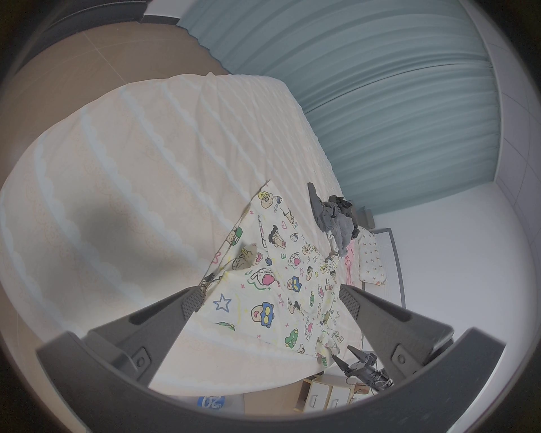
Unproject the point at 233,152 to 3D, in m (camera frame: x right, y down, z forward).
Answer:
(-0.075, -0.132, 0.284)

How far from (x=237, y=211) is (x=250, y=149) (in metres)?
0.172

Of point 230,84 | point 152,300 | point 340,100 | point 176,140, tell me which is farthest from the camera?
point 340,100

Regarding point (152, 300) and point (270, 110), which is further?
point (270, 110)

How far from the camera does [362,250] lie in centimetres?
135.4

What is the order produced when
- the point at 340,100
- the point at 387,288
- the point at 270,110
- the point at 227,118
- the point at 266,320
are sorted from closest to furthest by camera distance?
the point at 266,320, the point at 227,118, the point at 270,110, the point at 340,100, the point at 387,288

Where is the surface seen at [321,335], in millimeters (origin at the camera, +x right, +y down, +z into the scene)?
(157, 354, 349)

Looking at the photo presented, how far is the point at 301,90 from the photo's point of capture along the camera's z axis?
103.7 cm

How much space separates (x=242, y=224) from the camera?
252 millimetres

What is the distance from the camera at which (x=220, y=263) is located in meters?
0.201

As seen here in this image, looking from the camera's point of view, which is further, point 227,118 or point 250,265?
point 227,118

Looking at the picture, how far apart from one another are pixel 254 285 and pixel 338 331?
0.649m

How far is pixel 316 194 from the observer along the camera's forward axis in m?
0.574

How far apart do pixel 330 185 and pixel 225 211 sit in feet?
3.007

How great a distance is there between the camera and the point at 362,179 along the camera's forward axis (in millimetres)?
1539

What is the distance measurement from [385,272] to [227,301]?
1.794 metres

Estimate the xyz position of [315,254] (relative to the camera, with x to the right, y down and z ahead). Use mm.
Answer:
(151, 125, 465)

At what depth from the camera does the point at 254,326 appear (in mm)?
193

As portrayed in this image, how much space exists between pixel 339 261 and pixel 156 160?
0.784 meters

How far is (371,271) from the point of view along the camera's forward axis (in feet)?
4.053

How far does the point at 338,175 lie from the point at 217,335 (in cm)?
182.1

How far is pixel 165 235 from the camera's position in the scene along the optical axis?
5.99 inches

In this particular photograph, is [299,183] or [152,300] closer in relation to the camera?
[152,300]
